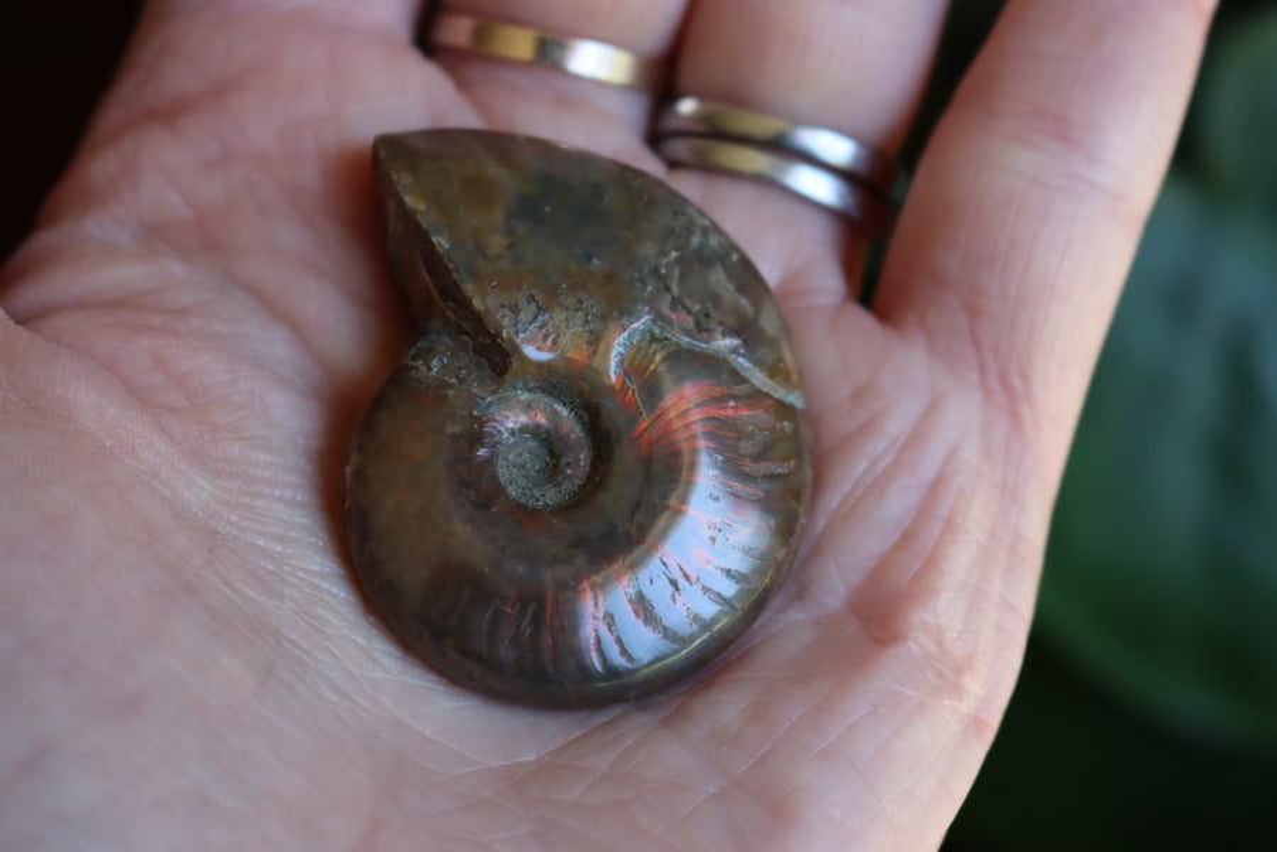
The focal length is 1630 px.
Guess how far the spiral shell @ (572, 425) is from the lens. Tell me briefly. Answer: About 120 millimeters from the camera.
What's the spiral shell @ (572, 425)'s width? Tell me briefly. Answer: Looks like 41 millimeters.
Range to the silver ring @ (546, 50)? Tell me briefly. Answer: About 144 millimeters.
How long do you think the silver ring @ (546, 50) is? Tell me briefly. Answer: 21 millimeters or so.
